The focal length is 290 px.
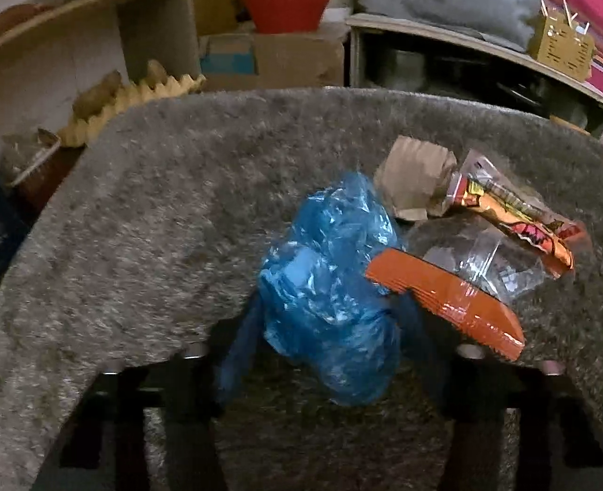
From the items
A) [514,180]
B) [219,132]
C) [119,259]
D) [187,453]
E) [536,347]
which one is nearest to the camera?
[187,453]

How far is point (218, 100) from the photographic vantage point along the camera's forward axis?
27.7 centimetres

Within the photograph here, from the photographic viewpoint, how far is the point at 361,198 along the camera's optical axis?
0.473 feet

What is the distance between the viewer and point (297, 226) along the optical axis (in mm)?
140

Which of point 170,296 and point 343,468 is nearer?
point 343,468

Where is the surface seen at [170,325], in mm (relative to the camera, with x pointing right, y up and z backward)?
(-67, -41, -135)

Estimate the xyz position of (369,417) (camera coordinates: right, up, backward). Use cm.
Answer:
(2.7, -7.3, -10.5)

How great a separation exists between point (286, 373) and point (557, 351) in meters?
0.143

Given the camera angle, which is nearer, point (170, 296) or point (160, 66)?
point (170, 296)

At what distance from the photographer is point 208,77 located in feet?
1.907

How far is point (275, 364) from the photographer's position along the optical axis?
0.123 meters

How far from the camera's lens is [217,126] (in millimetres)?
246

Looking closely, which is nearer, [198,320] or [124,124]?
[198,320]

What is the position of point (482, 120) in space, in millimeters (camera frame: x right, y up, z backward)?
(195, 135, -251)

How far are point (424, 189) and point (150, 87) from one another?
2.231ft

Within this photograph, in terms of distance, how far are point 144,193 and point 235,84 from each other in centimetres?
49.9

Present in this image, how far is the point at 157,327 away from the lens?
5.25 inches

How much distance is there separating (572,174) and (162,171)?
1.302 ft

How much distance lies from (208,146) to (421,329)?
216 millimetres

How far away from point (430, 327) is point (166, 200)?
0.185 metres

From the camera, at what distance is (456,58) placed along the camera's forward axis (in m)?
0.566

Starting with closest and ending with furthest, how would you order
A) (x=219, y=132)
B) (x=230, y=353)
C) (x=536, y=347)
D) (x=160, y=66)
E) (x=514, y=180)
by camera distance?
(x=230, y=353)
(x=536, y=347)
(x=514, y=180)
(x=219, y=132)
(x=160, y=66)

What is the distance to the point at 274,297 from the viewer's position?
105 millimetres
